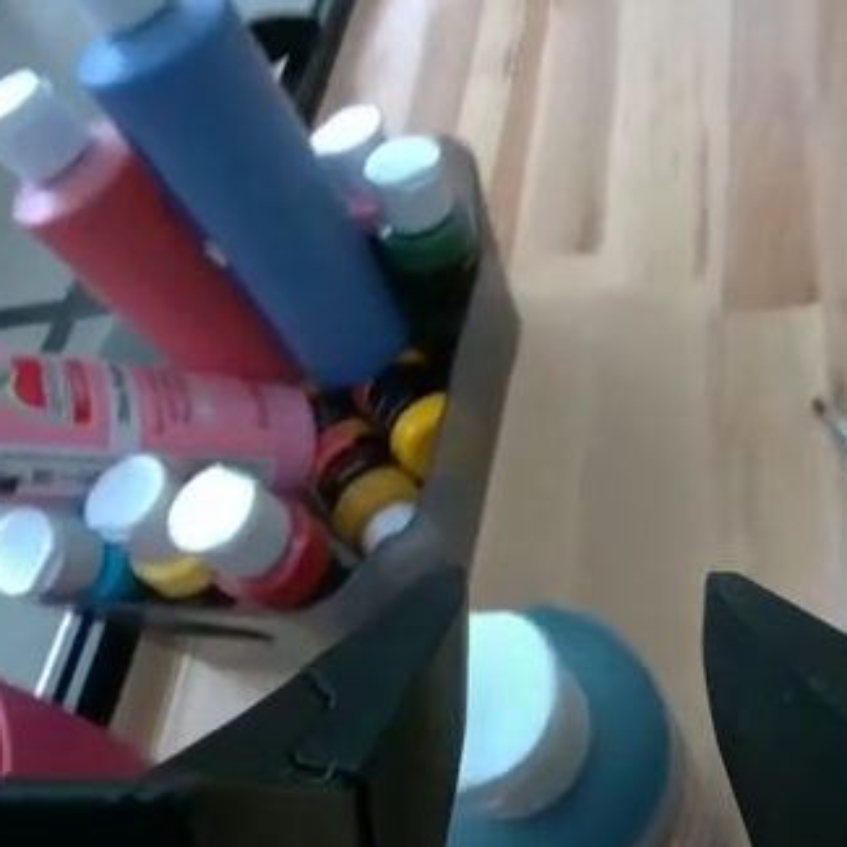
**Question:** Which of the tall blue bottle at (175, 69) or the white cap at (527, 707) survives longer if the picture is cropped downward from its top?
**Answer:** The white cap.

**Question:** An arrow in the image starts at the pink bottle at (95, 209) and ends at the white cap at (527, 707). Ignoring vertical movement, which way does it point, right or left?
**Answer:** Right.

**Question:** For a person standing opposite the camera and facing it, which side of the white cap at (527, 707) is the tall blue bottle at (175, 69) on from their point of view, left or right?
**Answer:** Right.

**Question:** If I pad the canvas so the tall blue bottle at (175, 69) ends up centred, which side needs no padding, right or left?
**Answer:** Right.

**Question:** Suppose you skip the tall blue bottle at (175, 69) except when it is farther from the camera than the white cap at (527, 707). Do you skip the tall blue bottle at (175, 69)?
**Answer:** No.

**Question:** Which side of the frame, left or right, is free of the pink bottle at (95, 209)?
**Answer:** Right.

